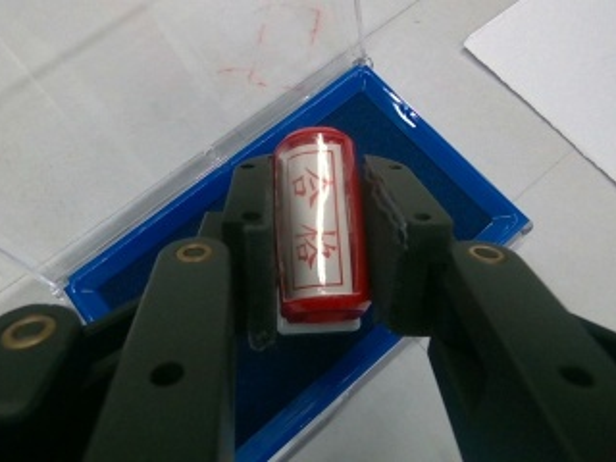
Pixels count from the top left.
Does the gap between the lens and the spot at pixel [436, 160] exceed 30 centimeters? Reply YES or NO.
NO
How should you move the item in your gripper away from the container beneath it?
Keep a steady grip and lift it straight up so it clears the rim and the open lid.
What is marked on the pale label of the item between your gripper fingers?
Red characters inside a red border
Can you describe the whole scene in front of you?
Your dark gripper fingers are on either side of a small red item with a pale label. Beneath it is an open blue case with a clear lid, resting on a light grey surface. Part of a white sheet is visible at the upper right.
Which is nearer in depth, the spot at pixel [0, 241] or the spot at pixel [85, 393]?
The spot at pixel [85, 393]
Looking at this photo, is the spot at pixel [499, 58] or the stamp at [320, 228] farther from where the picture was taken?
The spot at pixel [499, 58]
